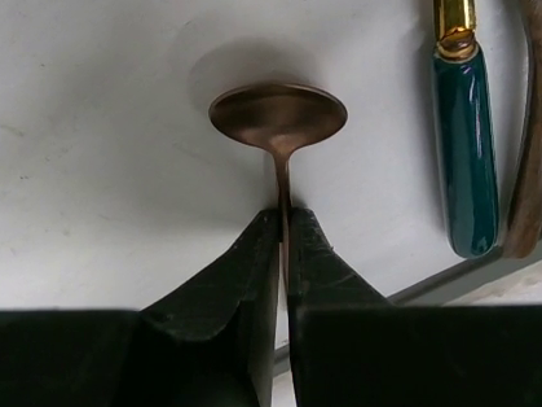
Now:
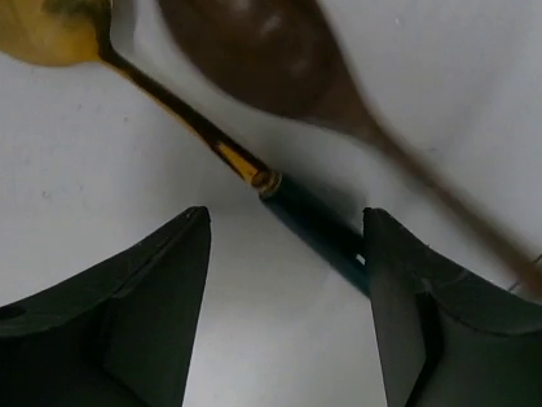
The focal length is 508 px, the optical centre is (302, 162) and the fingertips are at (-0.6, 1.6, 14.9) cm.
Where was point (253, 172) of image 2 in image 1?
[452, 28]
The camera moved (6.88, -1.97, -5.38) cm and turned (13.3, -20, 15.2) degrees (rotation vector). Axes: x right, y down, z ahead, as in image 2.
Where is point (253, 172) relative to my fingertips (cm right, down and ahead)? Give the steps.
Same point in image 1: (452, 28)
Lens distortion: small
Without the rotation = (452, 28) rotated by (-13.3, 20, -15.2) degrees = (629, 73)
Shift in x = 629 − 253 = 376 px
Pixels from centre = 629 − 302 = 327 px
Depth = (focal length × move right − pixels from centre × move ahead) / shift = (508 × 6.88 − 327 × (-5.38)) / 376 = (3495.04 − (-1759.26)) / 376 = 5254.3 / 376 = 14.0 cm
Right of the camera = (x − centre x) × depth / focal length = (253 − 302) × 14.0 / 508 = -1.4 cm
Down from the camera = (y − centre y) × depth / focal length = (172 − 162) × 14.0 / 508 = 0.3 cm
Offset = (right, down, depth) − fingertips = (-1.4, 0.3, 14.0) − (-0.6, 1.6, 14.9) = (-0.8, -1.3, -0.9) cm
Between the fingers? maybe
